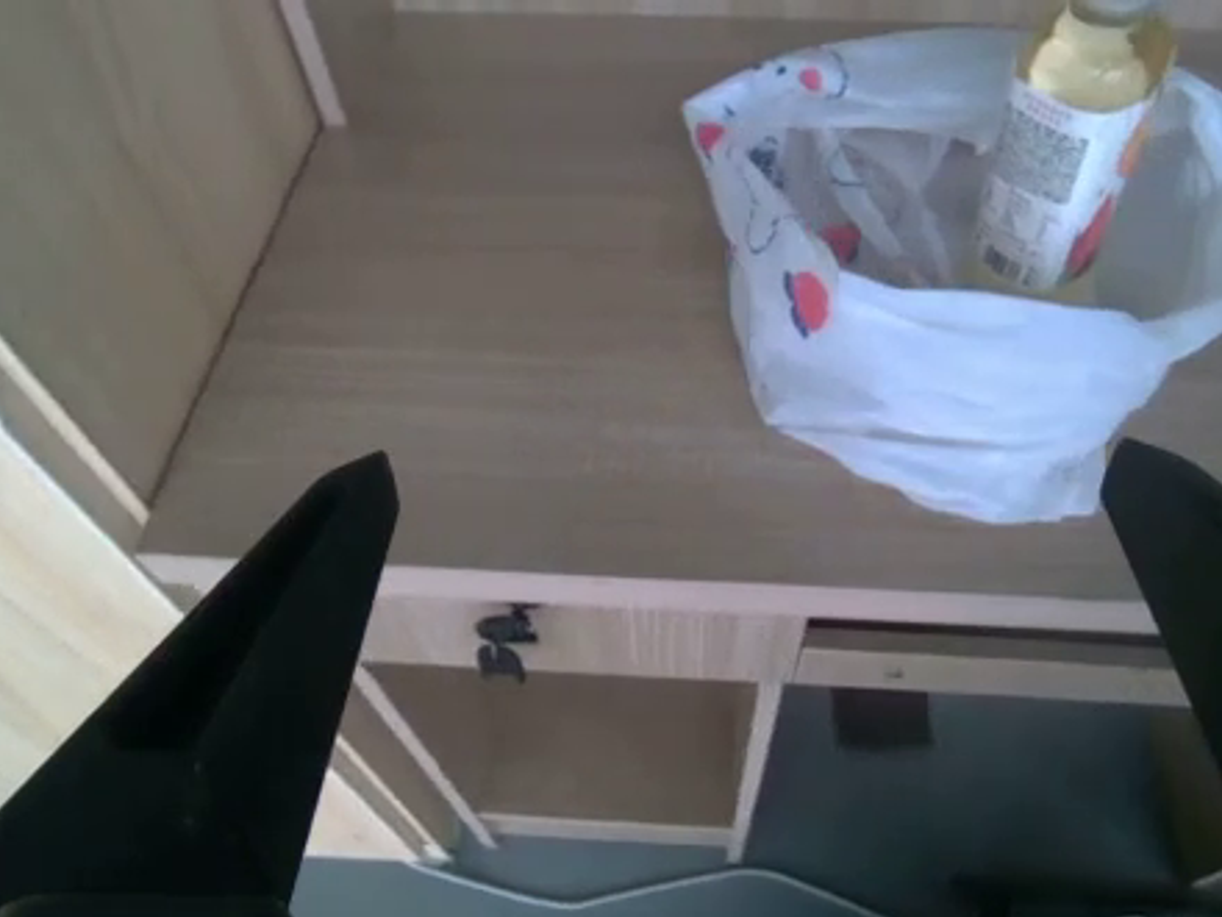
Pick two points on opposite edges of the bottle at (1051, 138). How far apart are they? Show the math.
Actual span ≈ 6.0 cm
Endpoints: (1007, 124), (1131, 165)
Span in pixels = √((1131 - 1007)² + (165 - 124)²) = 131 px
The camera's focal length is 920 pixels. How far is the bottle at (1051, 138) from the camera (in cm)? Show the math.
Depth = focal length × actual span / span in pixels = 920 × 6.0 / 131 = 42.1 cm
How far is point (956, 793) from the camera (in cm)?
104.7
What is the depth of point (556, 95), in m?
0.61
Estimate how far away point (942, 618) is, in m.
0.41
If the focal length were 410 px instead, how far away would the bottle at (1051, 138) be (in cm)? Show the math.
Depth = focal length × actual span / span in pixels = 410 × 6.0 / 131 = 18.8 cm
